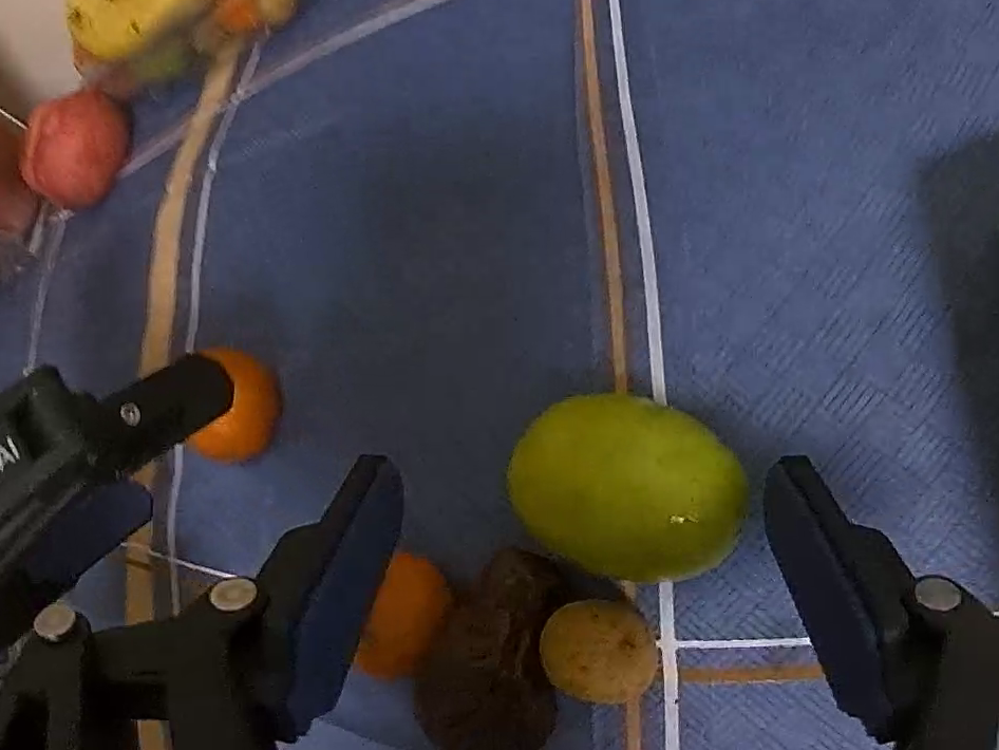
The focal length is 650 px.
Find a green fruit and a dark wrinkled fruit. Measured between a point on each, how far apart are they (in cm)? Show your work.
Green fruit: pixel (619, 480), depth ≈ 12.1 cm
Dark wrinkled fruit: pixel (484, 695), depth ≈ 12.5 cm
Gap across the image ≈ 6.2 cm
Depth gap = 12.5 - 12.1 = 0.4 cm
Total distance = sqrt(gap across the image^2 + depth gap^2) = sqrt(6.2^2 + 0.4^2) = 6.2 cm
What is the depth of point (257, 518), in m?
0.199
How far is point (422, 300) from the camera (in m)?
0.195
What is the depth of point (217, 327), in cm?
23.8
